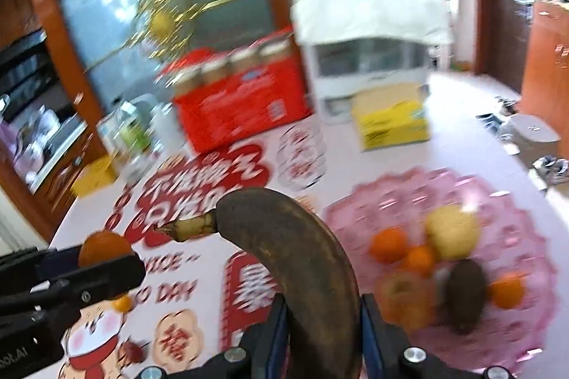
[request] Suppose the robot wants the yellow box located at (387, 115) dead centre in its view. Should it rotate the camera right or left?
[reply] right
[request] If you cut the photo in half but wanted to keep the small orange located at (390, 244), which half would you throw away, right or left?
[reply] left
[request] In the sentence 'the yellow box located at (387, 115) is ___ than the small orange located at (390, 244)', which word makes the sentence false, bigger or smaller?
[reply] smaller
[request] If someone claimed the yellow box located at (387, 115) is smaller than the small orange located at (390, 244), would they be in error?
[reply] yes
